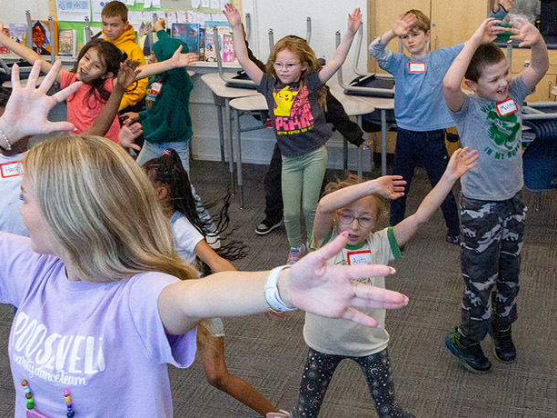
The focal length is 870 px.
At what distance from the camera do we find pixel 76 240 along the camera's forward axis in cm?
128

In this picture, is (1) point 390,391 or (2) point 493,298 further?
(2) point 493,298

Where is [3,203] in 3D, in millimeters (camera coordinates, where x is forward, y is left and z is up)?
(2773, 873, 19)

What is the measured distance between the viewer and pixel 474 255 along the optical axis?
2978mm

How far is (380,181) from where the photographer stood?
2273 millimetres

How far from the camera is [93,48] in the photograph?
3782 millimetres

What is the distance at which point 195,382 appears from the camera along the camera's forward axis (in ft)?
10.4

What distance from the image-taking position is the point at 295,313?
370cm

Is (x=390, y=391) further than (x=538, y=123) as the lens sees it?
No

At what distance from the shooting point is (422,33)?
4.27 metres

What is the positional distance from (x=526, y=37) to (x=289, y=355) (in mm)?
1459

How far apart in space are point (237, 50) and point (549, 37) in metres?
2.63

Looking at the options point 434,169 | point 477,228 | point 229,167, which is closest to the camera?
point 477,228

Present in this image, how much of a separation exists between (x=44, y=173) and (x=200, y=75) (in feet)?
16.4

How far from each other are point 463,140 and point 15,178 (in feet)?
4.91

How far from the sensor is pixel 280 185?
4.82 m

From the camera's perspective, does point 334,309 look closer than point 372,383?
Yes

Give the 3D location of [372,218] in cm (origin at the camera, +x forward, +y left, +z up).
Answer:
(248, -27, -3)

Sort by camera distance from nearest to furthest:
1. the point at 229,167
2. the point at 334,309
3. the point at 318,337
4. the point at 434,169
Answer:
the point at 334,309, the point at 318,337, the point at 434,169, the point at 229,167

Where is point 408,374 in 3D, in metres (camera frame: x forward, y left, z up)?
(3.17, -0.47, -0.60)

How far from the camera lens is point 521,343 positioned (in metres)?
3.40

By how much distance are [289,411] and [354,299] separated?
2.00m

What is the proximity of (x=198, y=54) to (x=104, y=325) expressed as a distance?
16.1ft
